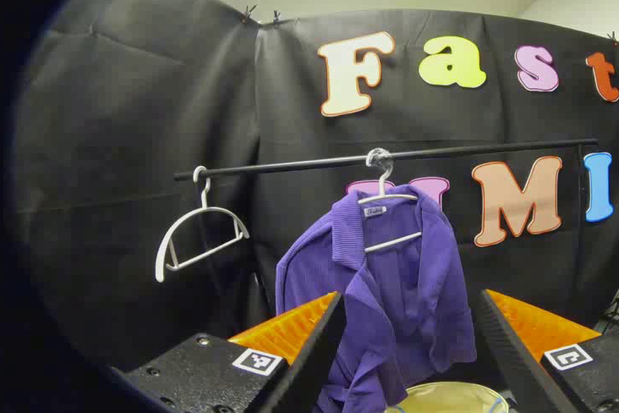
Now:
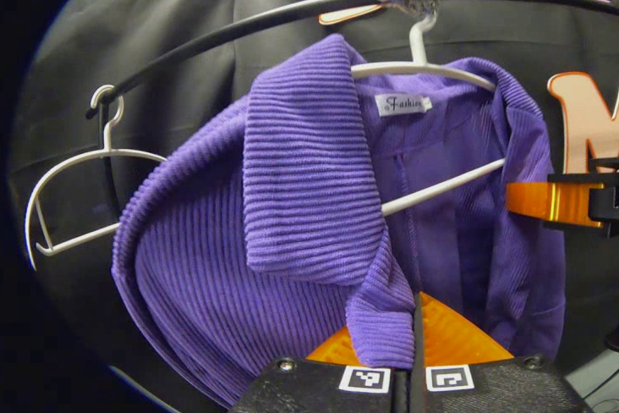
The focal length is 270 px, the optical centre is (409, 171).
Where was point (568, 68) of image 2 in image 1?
[490, 158]
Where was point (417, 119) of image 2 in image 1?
[380, 215]
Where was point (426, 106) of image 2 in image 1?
[384, 210]
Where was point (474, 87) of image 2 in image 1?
[407, 199]
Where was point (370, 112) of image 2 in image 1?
[363, 217]
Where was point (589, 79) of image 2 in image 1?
[505, 166]
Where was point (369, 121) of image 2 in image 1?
[362, 220]
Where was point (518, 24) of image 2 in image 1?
[459, 126]
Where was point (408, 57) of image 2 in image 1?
[381, 149]
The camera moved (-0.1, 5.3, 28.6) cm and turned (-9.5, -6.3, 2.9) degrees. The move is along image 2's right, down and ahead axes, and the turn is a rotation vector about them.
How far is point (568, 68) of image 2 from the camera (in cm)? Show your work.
Match in image 1: (490, 158)
Lens distortion: too large to triangulate
Estimated depth ≈ 44.2 cm
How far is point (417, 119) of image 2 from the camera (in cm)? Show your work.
Match in image 1: (380, 215)
Lens distortion: too large to triangulate
Estimated depth ≈ 17.4 cm
